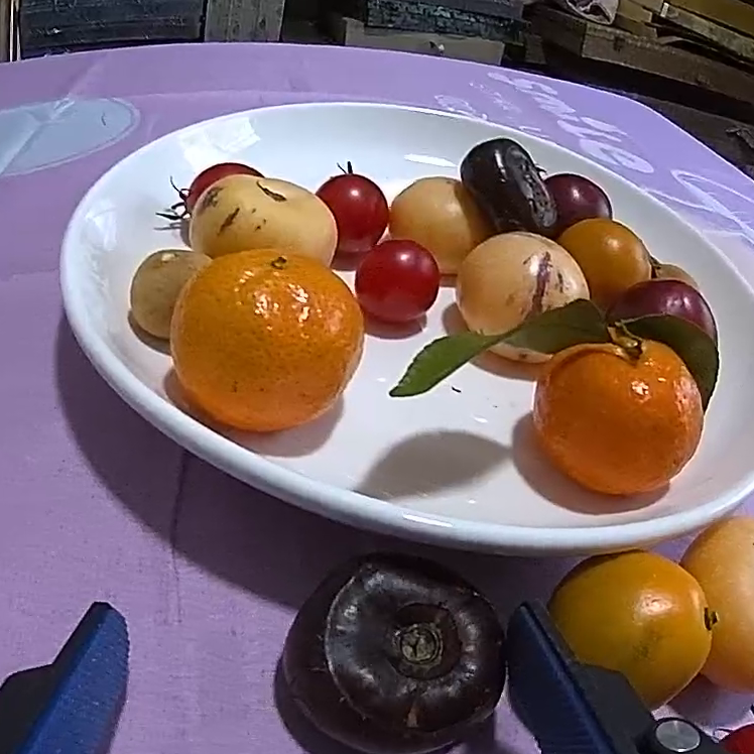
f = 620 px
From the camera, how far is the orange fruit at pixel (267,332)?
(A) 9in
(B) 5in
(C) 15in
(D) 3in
B
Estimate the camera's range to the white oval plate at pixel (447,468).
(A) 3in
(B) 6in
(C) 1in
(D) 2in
B
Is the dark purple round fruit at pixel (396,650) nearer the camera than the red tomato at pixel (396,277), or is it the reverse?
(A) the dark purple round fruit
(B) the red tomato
A
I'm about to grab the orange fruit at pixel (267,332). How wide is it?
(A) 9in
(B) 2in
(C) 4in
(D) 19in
B
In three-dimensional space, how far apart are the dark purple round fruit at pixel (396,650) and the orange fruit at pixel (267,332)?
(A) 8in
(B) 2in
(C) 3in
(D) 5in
C
